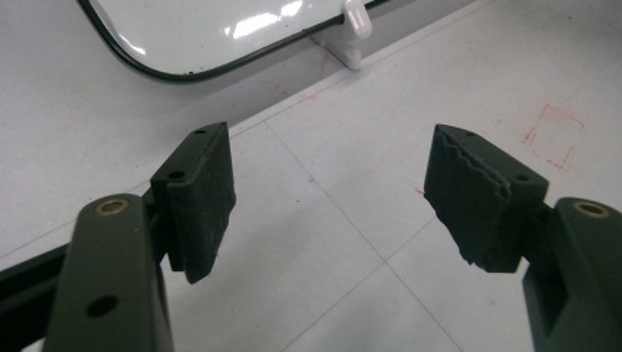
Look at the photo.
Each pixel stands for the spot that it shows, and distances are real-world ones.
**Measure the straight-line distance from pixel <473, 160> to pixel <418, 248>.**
6.7 cm

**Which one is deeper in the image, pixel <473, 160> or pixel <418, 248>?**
pixel <418, 248>

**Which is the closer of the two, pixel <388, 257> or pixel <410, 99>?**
pixel <388, 257>

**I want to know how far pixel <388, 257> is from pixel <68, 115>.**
16.9 cm

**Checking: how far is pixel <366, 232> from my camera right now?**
14.1 cm

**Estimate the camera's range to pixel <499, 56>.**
21.4 cm

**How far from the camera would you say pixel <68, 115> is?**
15.7 cm

